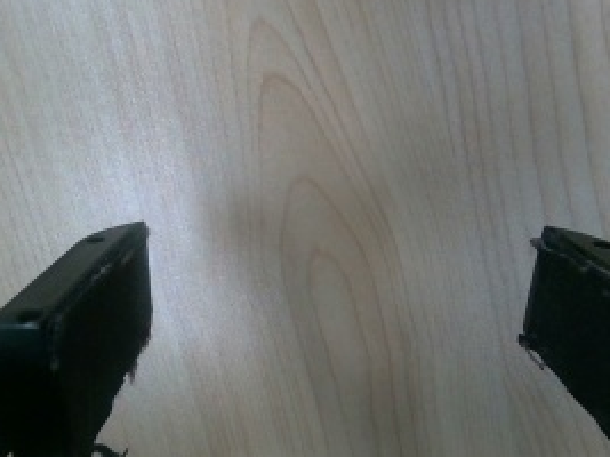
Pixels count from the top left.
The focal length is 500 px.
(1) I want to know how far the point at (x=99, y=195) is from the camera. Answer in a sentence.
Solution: Its depth is about 14.2cm.
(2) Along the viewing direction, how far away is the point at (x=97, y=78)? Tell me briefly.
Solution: Estimated at 13.8cm.
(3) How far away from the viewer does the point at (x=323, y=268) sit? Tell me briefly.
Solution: Looks like 14.6cm.
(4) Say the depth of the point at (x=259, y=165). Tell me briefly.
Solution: Looks like 14.3cm.
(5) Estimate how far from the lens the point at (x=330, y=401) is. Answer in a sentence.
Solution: It's 15.1cm away.
